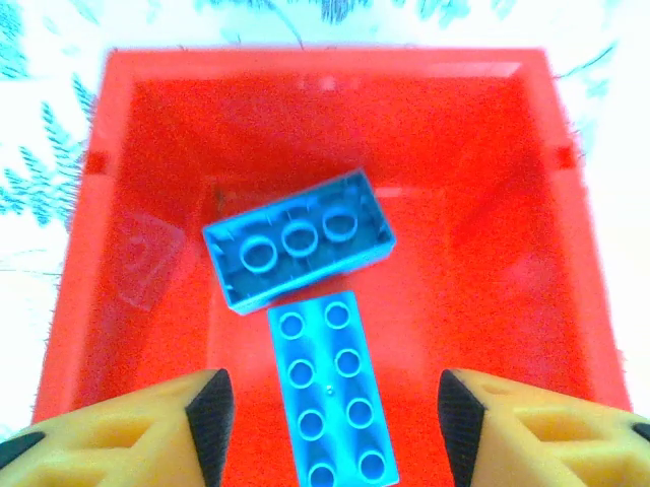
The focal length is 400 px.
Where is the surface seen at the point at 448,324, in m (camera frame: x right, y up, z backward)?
(0.052, -0.035, -0.171)

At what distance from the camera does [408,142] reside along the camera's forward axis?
14.7 centimetres

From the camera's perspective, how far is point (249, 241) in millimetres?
138

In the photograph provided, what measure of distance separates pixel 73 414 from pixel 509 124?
5.46 inches

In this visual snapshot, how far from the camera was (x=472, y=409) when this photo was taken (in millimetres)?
76

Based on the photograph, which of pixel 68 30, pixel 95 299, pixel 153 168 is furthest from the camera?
pixel 68 30

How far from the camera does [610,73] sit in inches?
7.45

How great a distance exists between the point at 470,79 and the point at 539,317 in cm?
7.6

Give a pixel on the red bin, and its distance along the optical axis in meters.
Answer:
(92, 254), 0.101 meters

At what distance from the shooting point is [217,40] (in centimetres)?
17.2

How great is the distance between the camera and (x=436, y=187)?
176mm

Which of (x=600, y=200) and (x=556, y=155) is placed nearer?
(x=556, y=155)

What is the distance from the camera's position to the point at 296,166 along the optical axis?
15.9 cm

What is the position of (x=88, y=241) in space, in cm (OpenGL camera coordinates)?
(-6.2, 0.1, -10.1)

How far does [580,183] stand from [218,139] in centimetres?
11.6

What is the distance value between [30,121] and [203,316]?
11.4cm

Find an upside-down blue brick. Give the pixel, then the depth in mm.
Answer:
[300, 248], 140 mm

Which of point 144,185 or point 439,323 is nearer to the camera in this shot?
point 144,185

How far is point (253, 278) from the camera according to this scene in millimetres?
139

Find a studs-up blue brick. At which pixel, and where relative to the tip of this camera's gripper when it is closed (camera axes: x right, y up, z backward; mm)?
[330, 390], offset (-1, -12, -33)
